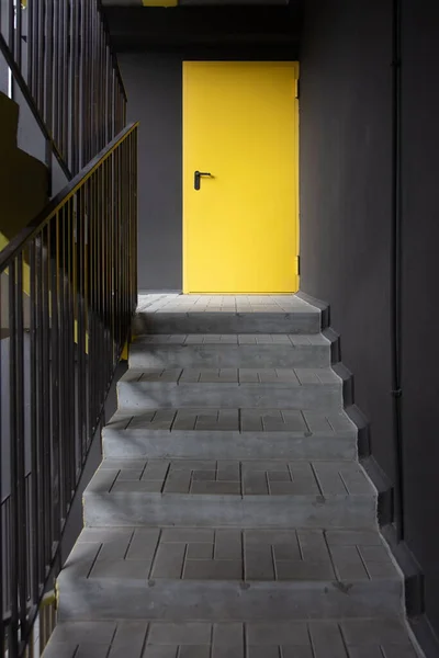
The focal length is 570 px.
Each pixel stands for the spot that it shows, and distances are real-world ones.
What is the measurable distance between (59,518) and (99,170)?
1.34 metres

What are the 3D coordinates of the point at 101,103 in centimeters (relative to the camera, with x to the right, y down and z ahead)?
(-58, -112, 284)

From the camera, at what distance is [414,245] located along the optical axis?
1.70 metres

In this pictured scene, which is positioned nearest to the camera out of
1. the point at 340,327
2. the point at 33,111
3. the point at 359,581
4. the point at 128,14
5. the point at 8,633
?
the point at 8,633

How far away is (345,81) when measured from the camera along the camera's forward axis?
8.81 ft

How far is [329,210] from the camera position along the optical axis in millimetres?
3174

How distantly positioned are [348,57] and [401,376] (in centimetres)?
158

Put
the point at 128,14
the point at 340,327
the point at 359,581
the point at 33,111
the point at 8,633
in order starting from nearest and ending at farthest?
1. the point at 8,633
2. the point at 359,581
3. the point at 33,111
4. the point at 340,327
5. the point at 128,14

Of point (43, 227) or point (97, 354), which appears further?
point (97, 354)

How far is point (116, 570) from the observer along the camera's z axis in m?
1.72

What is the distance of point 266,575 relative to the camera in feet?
5.58

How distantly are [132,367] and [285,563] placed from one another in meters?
1.33

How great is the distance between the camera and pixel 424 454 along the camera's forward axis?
161cm

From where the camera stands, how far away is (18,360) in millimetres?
1400

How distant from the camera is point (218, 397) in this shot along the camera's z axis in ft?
8.38

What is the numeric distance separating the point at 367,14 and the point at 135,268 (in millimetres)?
1649

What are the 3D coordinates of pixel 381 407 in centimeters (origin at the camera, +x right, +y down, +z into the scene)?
(58, 28, 204)

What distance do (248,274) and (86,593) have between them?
3.43 meters

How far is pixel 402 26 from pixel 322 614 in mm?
1800

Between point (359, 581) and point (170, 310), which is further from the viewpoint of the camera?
point (170, 310)

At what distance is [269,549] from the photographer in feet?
6.03

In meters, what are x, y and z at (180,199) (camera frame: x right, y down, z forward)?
(-0.33, -1.12, 4.91)

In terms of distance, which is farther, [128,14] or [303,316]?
[128,14]
